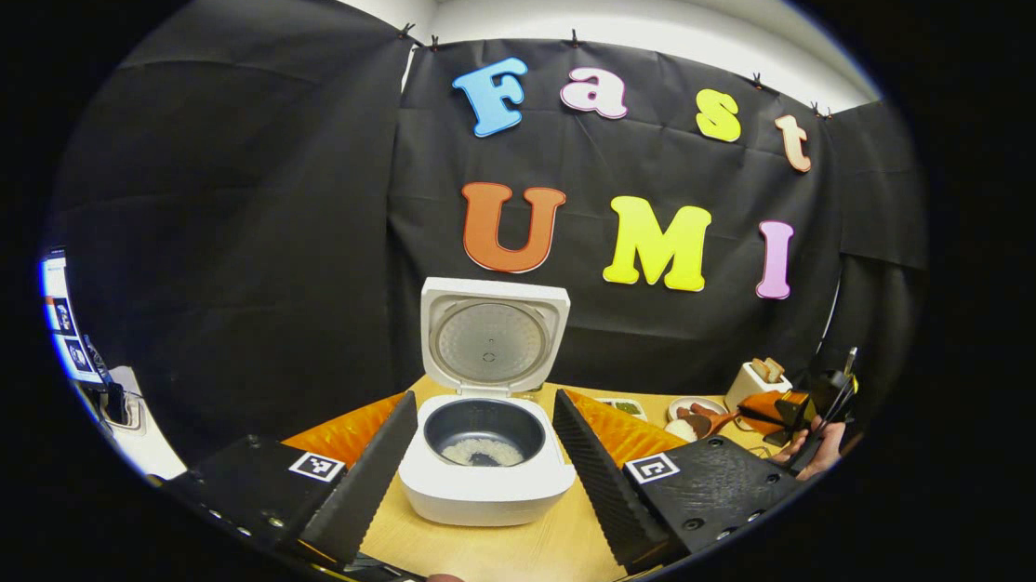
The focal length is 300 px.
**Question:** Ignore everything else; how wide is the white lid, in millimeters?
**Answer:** Approx. 219 mm.

